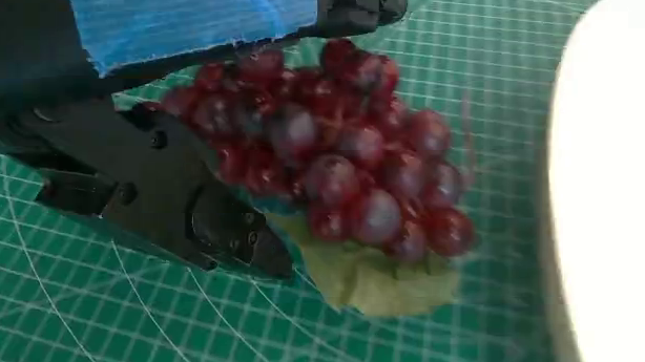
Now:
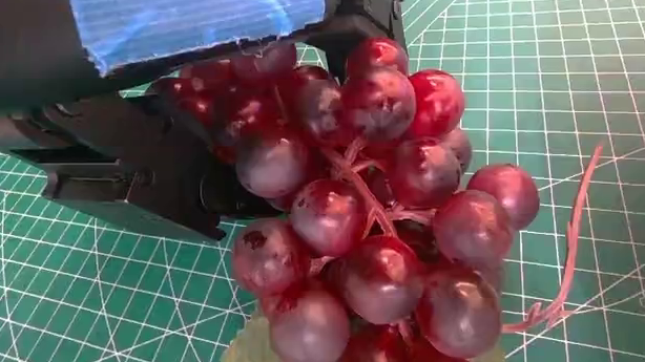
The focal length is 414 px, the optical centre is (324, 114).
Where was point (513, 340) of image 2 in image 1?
hidden
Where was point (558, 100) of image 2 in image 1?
[479, 111]
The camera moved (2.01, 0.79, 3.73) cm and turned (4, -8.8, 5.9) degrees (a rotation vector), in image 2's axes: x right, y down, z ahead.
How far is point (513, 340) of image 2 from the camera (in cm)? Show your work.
Match in image 1: hidden, so can't triangulate
Depth: about 10.7 cm
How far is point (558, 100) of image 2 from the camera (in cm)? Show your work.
Match in image 1: (479, 111)
Lens distortion: small
Corrected for the turn = (479, 111) rotated by (-4, 8.8, -5.9) degrees = (557, 120)
Shift in y = 120 - 100 = 20 px
Pixels from centre = 120 - 114 = 6 px
Depth = (focal length * move down - pixels from centre * move ahead) / shift = (414 * 0.79 - 6 * 3.73) / 20 = (327.06 - 22.38) / 20 = 304.68 / 20 = 15.2 cm
